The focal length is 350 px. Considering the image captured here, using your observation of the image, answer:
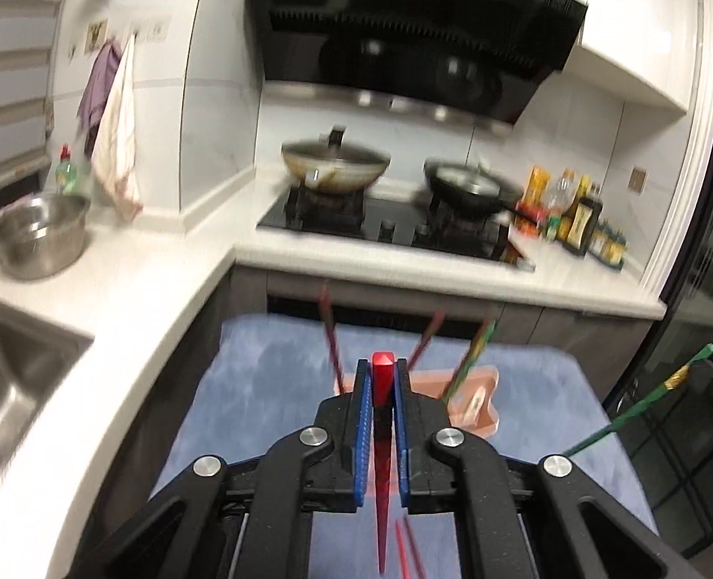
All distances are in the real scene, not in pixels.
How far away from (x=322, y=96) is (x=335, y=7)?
1.287ft

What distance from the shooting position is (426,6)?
2.160 ft

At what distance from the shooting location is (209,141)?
2.596 feet

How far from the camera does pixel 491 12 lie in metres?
0.635

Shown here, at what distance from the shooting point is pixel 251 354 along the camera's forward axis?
0.553 metres

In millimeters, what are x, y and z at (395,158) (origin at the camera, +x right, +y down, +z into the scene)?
(139, -482, 1213)

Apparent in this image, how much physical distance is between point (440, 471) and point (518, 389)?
570mm

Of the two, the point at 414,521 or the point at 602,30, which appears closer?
the point at 414,521

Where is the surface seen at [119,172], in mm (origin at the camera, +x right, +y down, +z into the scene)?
(-519, -244, 594)

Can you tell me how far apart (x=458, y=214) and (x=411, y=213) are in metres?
0.178

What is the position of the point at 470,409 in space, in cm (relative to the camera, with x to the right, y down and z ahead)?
(13.9, 15.0, 39.6)

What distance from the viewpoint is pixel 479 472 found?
2.56 inches

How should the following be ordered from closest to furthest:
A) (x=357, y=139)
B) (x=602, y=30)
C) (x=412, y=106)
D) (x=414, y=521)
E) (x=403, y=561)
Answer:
(x=403, y=561) < (x=414, y=521) < (x=602, y=30) < (x=412, y=106) < (x=357, y=139)

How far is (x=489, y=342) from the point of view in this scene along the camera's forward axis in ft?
2.950

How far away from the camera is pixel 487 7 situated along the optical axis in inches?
24.66

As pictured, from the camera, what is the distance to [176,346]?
555mm

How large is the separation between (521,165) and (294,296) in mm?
1009

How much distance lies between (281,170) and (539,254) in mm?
974

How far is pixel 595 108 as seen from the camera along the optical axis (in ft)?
3.400

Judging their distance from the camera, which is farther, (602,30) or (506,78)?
(506,78)

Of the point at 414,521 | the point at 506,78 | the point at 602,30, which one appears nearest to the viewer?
the point at 414,521

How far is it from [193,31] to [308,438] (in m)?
0.798

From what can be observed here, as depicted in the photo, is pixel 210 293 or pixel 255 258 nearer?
pixel 210 293
